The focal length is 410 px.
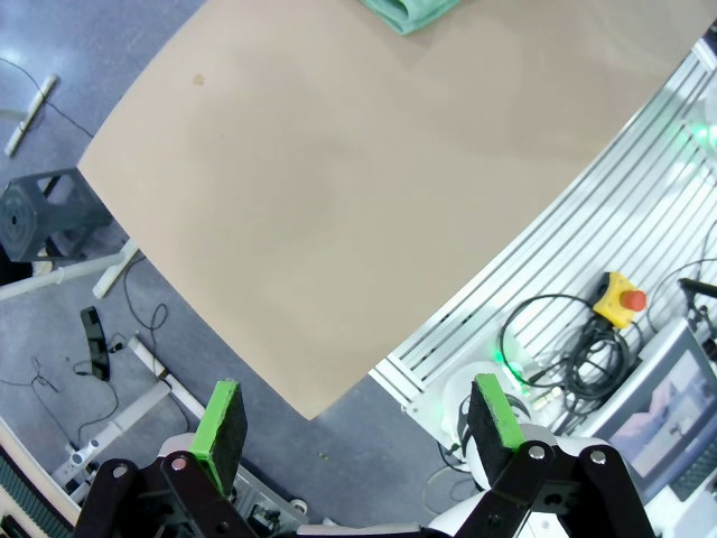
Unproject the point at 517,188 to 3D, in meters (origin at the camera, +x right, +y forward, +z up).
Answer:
(0.223, 0.529, 0.122)

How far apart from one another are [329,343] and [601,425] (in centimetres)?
55.0

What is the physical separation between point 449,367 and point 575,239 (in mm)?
331

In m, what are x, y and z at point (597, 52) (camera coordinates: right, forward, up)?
(0.369, 0.479, 0.344)

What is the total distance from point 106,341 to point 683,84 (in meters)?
2.240

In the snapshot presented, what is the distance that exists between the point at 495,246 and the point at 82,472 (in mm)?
2364

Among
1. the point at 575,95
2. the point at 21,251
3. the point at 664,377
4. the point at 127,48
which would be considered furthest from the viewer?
the point at 127,48

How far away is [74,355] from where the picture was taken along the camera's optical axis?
65.47 inches

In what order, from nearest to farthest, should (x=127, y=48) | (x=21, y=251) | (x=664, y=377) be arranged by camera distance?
(x=664, y=377)
(x=21, y=251)
(x=127, y=48)

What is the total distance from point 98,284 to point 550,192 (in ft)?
5.746

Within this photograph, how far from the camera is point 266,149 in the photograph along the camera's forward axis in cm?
54.9

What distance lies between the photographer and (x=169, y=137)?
555 millimetres

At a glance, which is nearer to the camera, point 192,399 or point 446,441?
point 446,441

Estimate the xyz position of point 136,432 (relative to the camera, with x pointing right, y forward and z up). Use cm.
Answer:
(-108.6, 169.3, -76.5)

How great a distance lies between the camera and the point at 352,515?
1.677 metres

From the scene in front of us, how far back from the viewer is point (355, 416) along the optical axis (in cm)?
159.1

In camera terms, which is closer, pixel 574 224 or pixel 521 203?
pixel 521 203

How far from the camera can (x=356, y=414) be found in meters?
1.589

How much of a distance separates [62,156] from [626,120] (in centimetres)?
207.5

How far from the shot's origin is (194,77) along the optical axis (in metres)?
0.537

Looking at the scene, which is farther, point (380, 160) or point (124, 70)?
point (124, 70)

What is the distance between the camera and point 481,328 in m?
0.709

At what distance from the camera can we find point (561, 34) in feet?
1.575
